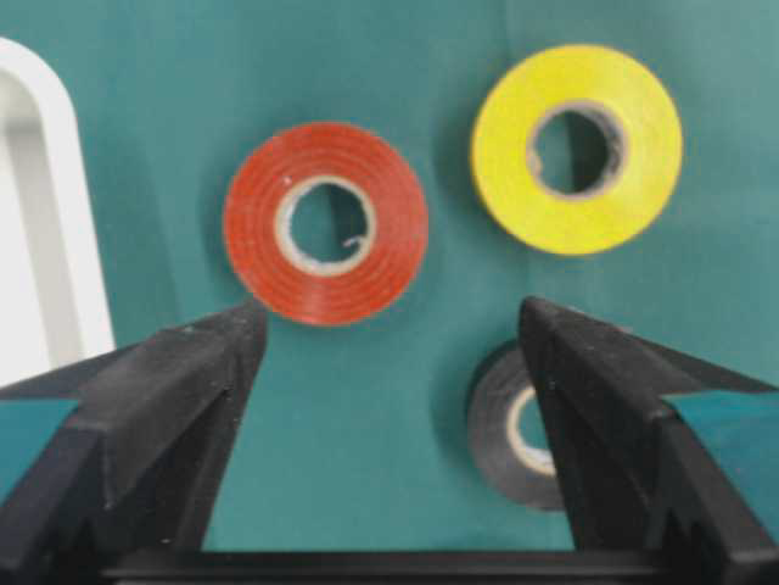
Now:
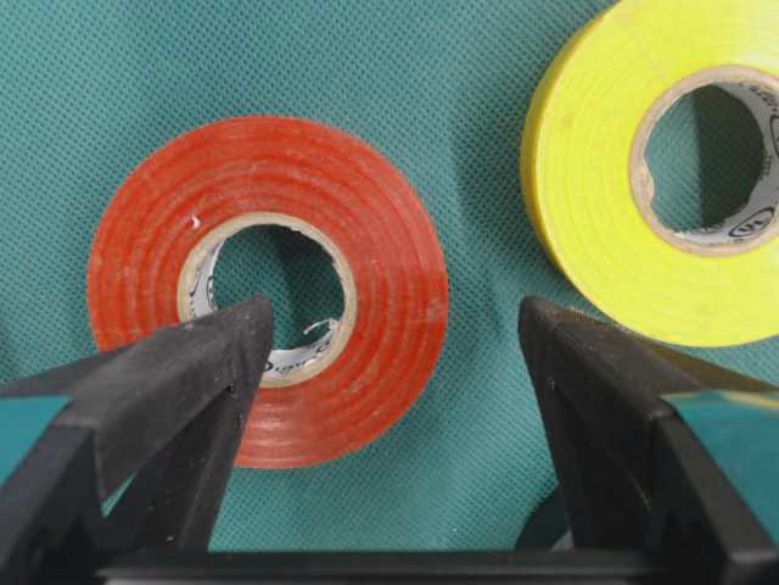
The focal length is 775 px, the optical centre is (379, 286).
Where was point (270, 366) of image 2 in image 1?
[325, 265]
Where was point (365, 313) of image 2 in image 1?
[380, 233]
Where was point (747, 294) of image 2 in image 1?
[593, 226]
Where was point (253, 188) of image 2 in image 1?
[320, 162]
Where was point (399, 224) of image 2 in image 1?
[400, 183]
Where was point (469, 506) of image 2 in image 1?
[438, 363]
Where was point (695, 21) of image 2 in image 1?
[560, 76]
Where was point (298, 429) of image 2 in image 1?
[340, 301]
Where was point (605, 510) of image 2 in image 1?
on the gripper
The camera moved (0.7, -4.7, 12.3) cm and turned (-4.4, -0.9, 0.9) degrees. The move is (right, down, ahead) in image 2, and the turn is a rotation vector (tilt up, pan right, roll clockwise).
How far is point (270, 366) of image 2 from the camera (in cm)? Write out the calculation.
In image 1: (325, 265)
Lens distortion: small
Without the rotation = (325, 265) rotated by (4.4, 0.9, -0.9) degrees = (336, 206)
Shift in y = 206 - 366 = -160 px
Pixels from centre = 206 - 286 = -80 px
Depth = (focal length · move down - pixels from centre · move ahead) / shift = (775 · (-4.7) - (-80) · 12.3) / (-160) = (-3642.5 - (-984)) / (-160) = -2658.5 / (-160) = 16.6 cm
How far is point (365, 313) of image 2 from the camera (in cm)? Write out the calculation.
In image 1: (380, 233)
Lens distortion: small
Without the rotation = (380, 233) rotated by (4.4, 0.9, -0.9) degrees = (391, 173)
Shift in y = 173 - 313 = -140 px
Pixels from centre = 173 - 286 = -113 px
Depth = (focal length · move down - pixels from centre · move ahead) / shift = (775 · (-4.7) - (-113) · 12.3) / (-140) = (-3642.5 - (-1389.9)) / (-140) = -2252.6 / (-140) = 16.1 cm
